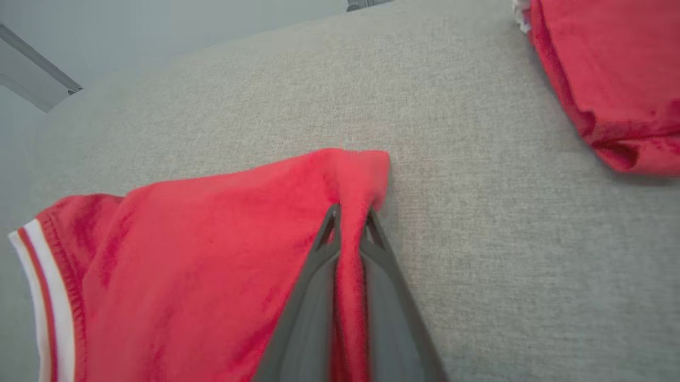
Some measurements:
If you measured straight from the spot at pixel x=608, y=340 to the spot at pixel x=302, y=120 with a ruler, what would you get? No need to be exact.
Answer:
The vector from the spot at pixel x=608, y=340 to the spot at pixel x=302, y=120 has a length of 20 cm.
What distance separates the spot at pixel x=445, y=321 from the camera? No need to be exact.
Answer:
The spot at pixel x=445, y=321 appears at a camera distance of 11 cm.
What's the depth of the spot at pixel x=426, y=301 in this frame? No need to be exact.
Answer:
The spot at pixel x=426, y=301 lies at roughly 12 cm from the camera.
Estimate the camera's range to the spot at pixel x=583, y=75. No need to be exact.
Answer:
In camera coordinates, the spot at pixel x=583, y=75 has a depth of 12 cm.
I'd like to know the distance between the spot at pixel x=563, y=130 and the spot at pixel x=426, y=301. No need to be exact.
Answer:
Straight-line distance, the spot at pixel x=563, y=130 to the spot at pixel x=426, y=301: 11 cm.
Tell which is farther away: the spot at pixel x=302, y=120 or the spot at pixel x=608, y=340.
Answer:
Ranking the spot at pixel x=302, y=120 and the spot at pixel x=608, y=340 by depth, the farther comes out as the spot at pixel x=302, y=120.
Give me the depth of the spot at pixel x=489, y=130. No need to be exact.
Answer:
From where the picture was taken, the spot at pixel x=489, y=130 is about 15 cm away.
